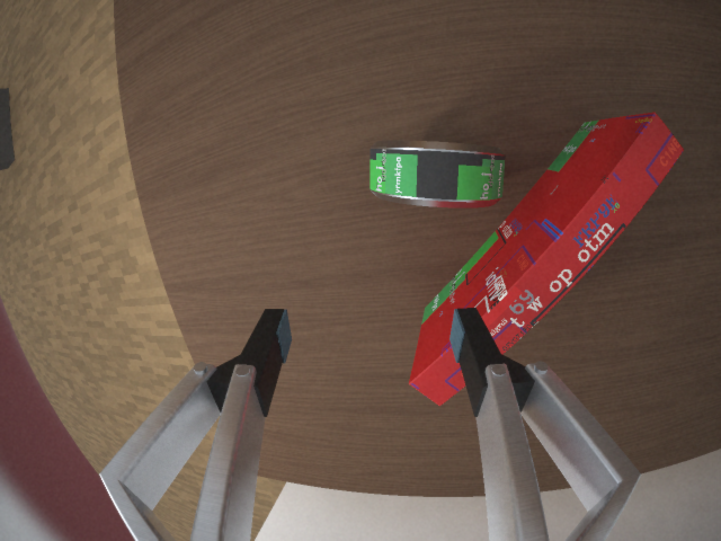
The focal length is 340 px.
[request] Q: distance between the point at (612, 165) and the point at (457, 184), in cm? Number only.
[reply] 8.2
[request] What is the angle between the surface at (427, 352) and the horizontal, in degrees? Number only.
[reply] 90
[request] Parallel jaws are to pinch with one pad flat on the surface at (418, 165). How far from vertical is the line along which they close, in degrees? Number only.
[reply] 11
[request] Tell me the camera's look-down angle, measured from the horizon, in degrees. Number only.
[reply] 65
